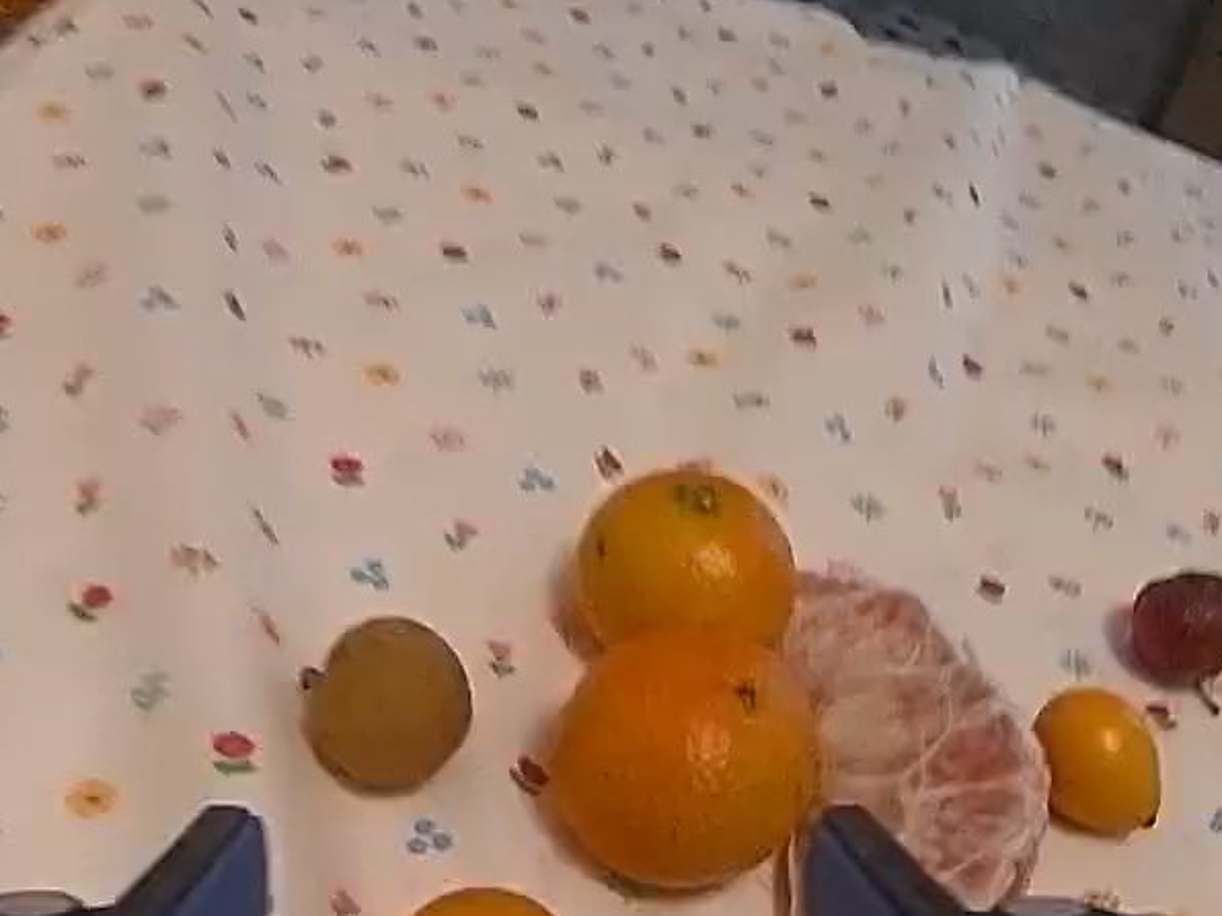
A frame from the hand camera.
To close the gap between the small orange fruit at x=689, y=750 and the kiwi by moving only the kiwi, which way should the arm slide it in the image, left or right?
Right.
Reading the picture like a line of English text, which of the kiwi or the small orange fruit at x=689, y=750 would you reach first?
The kiwi.
